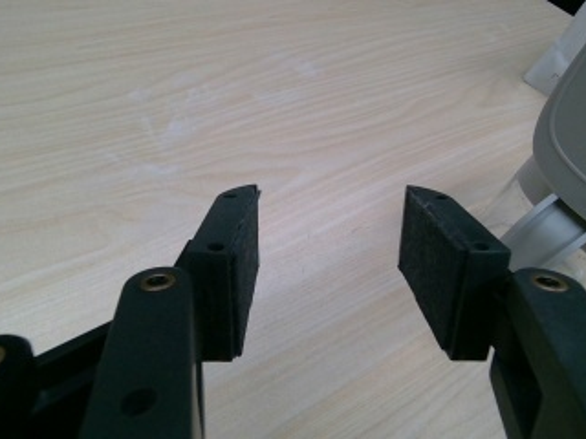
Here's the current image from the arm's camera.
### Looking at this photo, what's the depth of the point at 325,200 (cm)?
I'd say 25.8 cm.

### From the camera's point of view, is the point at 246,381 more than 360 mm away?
no

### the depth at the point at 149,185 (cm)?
The depth is 24.3 cm.

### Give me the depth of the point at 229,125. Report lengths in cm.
The depth is 28.6 cm.

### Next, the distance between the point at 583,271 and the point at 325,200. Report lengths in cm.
They're about 14.3 cm apart.

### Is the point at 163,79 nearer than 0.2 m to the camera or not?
no

